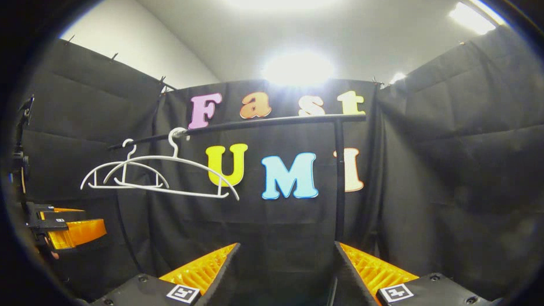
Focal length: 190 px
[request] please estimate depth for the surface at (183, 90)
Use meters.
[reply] 1.47 meters
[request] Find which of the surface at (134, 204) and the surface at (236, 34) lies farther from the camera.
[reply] The surface at (236, 34)
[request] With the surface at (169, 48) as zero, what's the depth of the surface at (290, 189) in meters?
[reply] -0.76 meters
